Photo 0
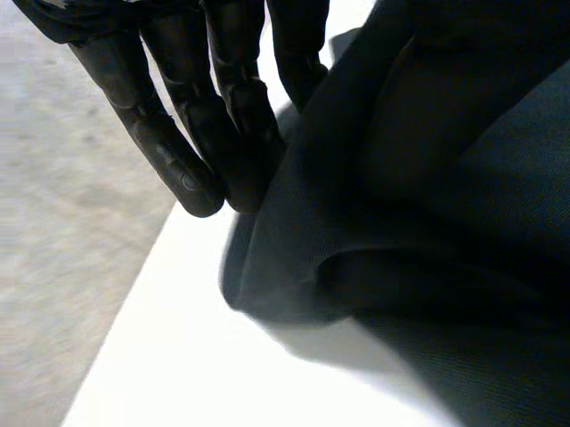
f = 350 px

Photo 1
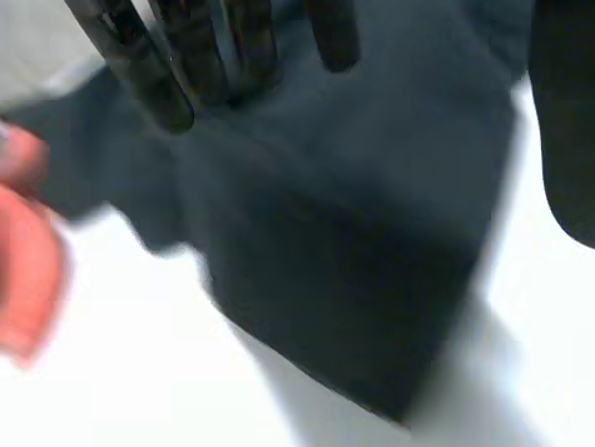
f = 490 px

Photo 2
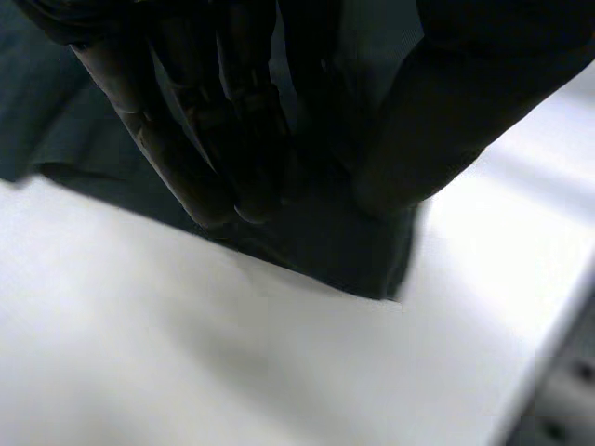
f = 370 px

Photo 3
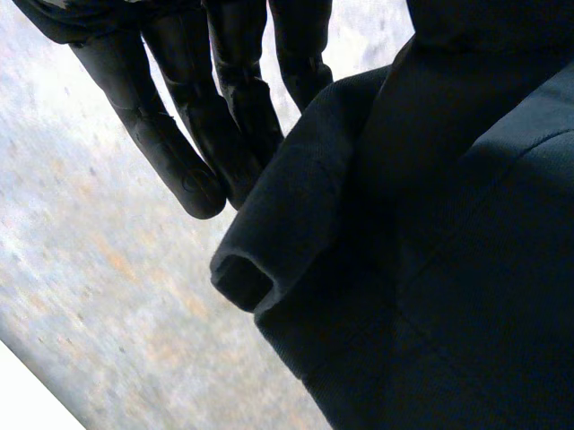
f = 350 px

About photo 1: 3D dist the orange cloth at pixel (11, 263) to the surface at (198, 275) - 0.150 meters.
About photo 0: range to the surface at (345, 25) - 0.424 meters.
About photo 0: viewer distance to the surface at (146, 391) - 0.329 meters.
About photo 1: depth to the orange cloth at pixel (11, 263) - 0.344 meters.
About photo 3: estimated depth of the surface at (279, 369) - 0.656 meters.
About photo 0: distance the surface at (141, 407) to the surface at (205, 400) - 0.109 meters.
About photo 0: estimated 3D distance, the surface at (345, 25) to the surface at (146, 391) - 0.460 meters.
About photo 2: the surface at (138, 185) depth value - 0.214 meters.
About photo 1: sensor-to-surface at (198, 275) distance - 0.282 meters.
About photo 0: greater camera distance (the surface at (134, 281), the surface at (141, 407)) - The surface at (134, 281).
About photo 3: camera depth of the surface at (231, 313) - 0.644 meters.
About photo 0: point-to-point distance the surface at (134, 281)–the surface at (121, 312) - 0.047 meters.
